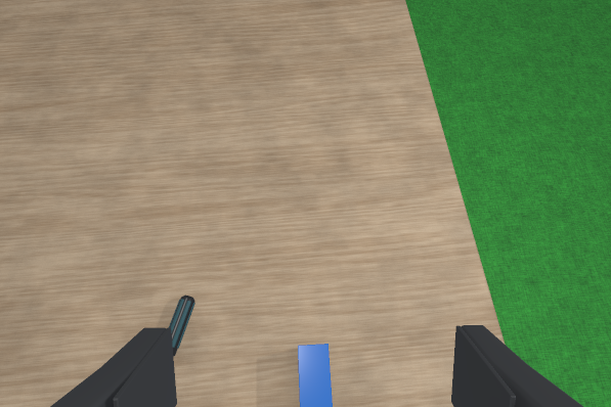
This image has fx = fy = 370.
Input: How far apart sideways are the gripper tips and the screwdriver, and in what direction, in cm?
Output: 13.4 centimetres left.
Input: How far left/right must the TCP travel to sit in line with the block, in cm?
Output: 0.2 centimetres right.
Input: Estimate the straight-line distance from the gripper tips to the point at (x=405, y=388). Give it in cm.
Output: 30.1 centimetres.
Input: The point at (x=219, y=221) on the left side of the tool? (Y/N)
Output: Y.
